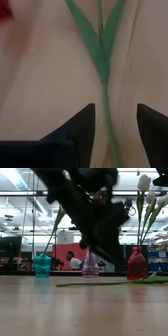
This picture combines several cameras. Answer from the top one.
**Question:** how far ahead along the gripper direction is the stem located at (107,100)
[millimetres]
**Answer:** about 47 mm

